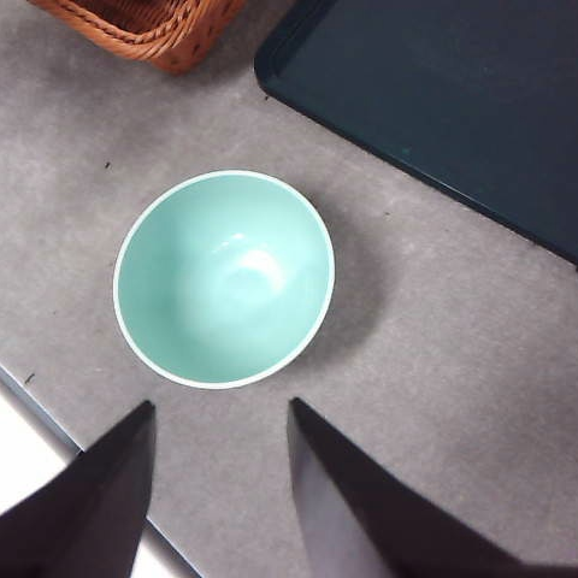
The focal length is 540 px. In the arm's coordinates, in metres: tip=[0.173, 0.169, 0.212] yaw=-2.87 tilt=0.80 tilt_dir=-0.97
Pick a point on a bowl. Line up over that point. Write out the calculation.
Bowl: at (224, 277)
Spot straight below the gripper: (327, 467)
Gap right in the picture ≈ -0.056 m
Gap up in the picture ≈ 0.113 m
Picture right, in the arm's axes = (cos(yaw), sin(yaw)) = (cos(-2.87), sin(-2.87)) = (-0.963, -0.268)
Picture up, in the arm's axes = (-sin(yaw), cos(yaw)) = (0.268, -0.963)
Move = gap right × picture right + gap up × picture up = -0.056 × (-0.963, -0.268) + 0.113 × (0.268, -0.963) = (0.084, -0.094) m
Target = tip + move = (0.173, 0.169) + (0.084, -0.094) = (0.257, 0.075) m
Distance to move = √(0.084² + (-0.094)²) = 0.126 m
Already lined up (within 0.02 m)? 0.126 ≥ 0.02, so no
